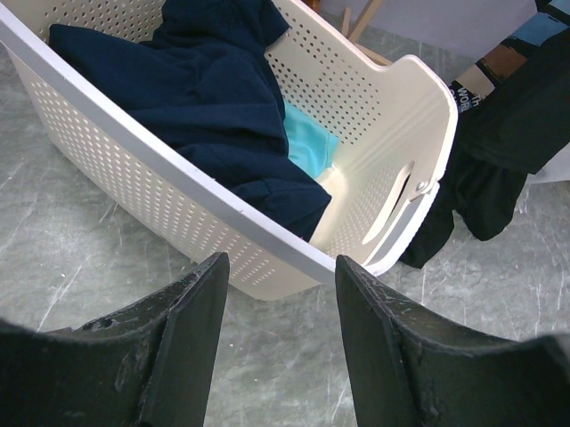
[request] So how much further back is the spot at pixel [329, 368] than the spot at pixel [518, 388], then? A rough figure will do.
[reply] Approximately 36cm.
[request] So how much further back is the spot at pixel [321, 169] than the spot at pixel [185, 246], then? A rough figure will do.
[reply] Approximately 13cm.
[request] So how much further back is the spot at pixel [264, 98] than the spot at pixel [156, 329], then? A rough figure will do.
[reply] Approximately 25cm.
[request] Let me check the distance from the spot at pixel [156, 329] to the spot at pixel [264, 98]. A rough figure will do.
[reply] Approximately 28cm.
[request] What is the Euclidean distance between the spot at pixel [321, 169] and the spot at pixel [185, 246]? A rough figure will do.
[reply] Approximately 22cm.
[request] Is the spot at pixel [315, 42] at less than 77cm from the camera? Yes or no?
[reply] Yes.
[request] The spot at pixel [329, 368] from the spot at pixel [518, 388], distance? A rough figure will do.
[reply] Approximately 40cm.
